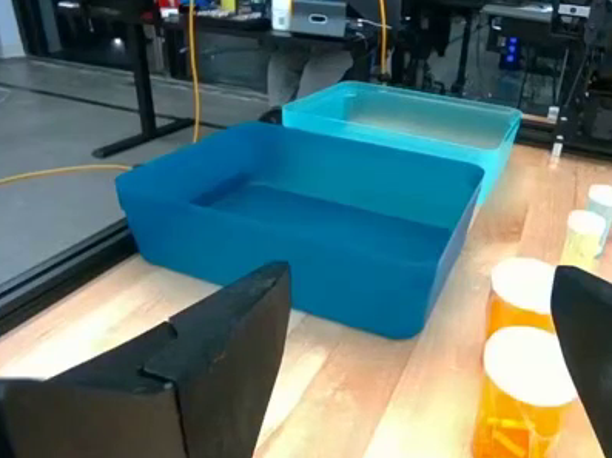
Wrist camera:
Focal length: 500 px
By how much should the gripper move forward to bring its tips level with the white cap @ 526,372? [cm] Roughly 9.0 centimeters
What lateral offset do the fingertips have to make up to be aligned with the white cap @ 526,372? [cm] 5.6 centimeters to the right
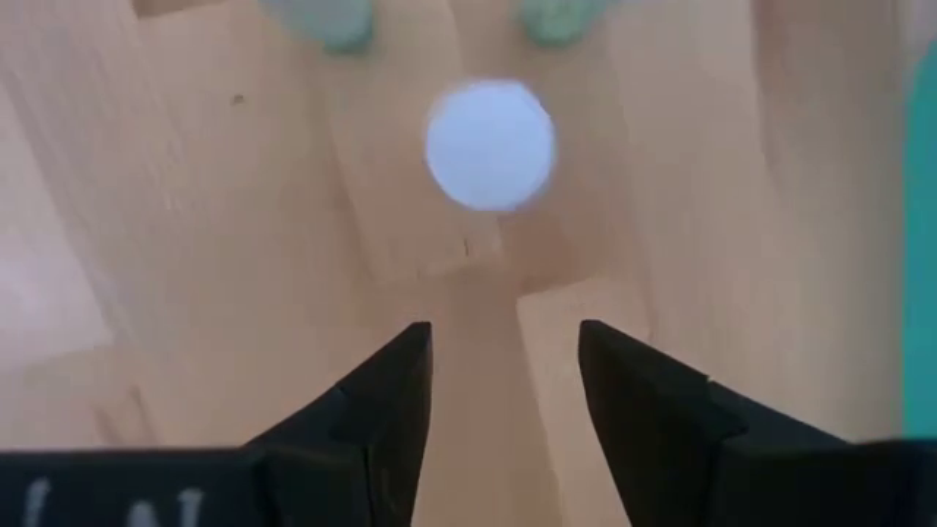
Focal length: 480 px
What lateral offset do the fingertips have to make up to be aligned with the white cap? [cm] 0.6 centimeters to the left
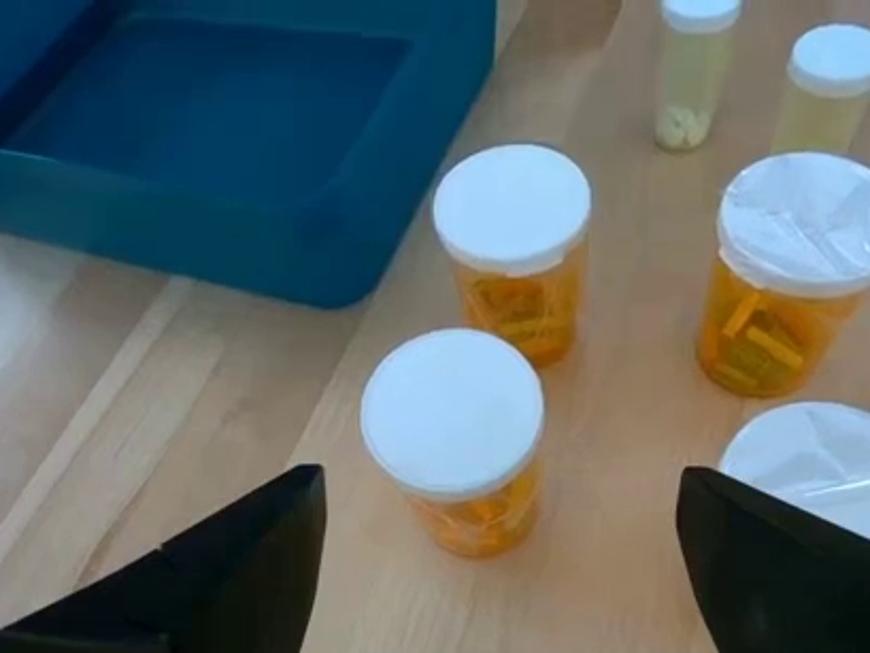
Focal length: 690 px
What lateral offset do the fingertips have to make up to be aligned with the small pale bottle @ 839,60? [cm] 11.7 centimeters to the right
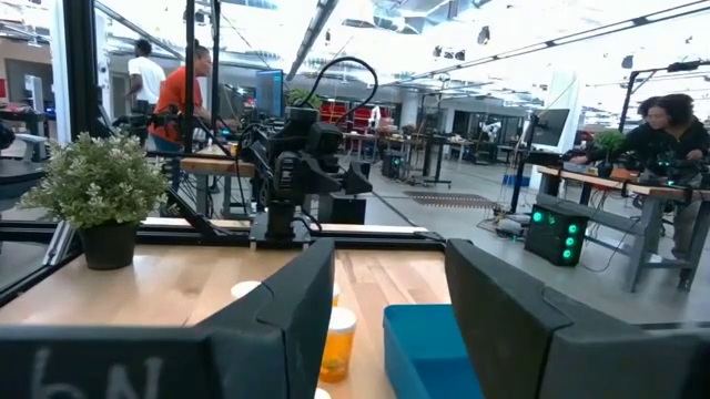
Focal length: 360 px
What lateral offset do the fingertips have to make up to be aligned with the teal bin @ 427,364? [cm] 7.5 centimeters to the right
